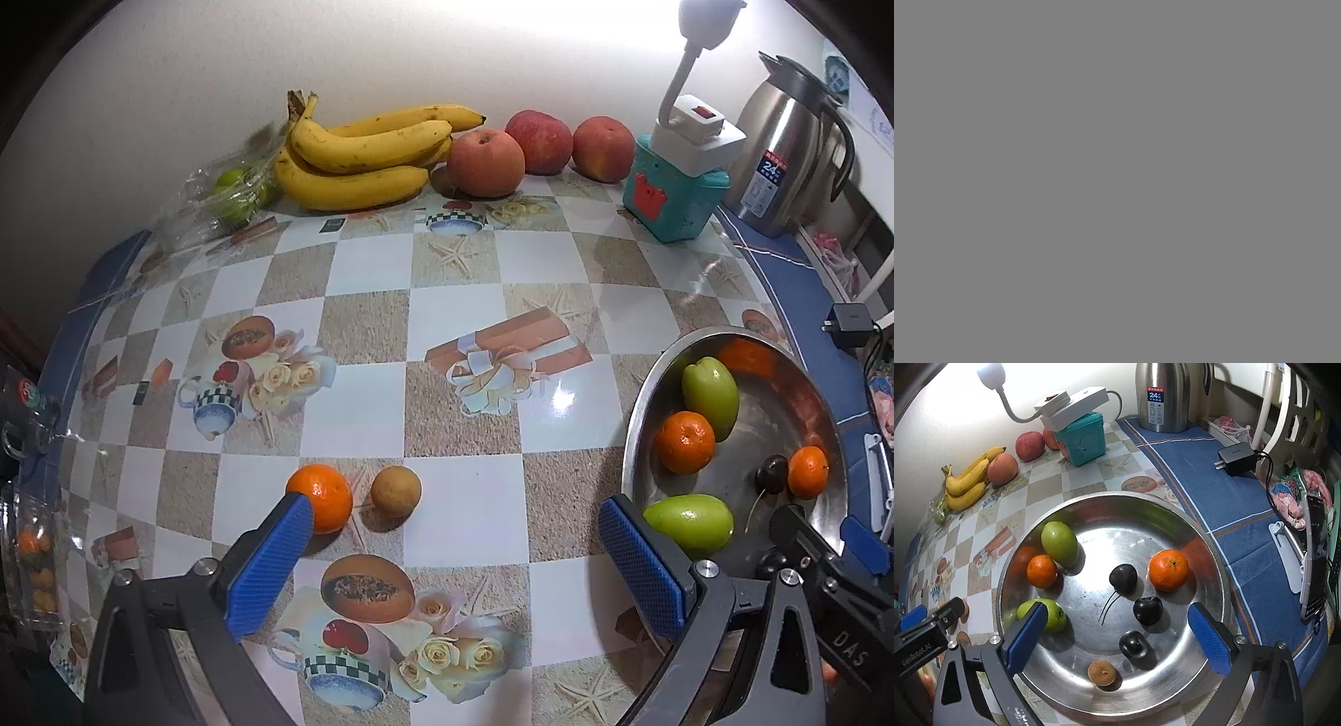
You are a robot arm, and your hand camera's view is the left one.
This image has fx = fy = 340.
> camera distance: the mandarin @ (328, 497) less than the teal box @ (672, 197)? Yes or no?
Yes
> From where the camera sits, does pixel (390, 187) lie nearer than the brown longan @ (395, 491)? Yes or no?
No
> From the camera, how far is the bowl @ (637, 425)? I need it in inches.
6.2 inches
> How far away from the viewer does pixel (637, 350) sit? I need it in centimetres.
21.1 centimetres
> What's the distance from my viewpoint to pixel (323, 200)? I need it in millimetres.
274 millimetres
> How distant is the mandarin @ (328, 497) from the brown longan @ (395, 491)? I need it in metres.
0.034 metres
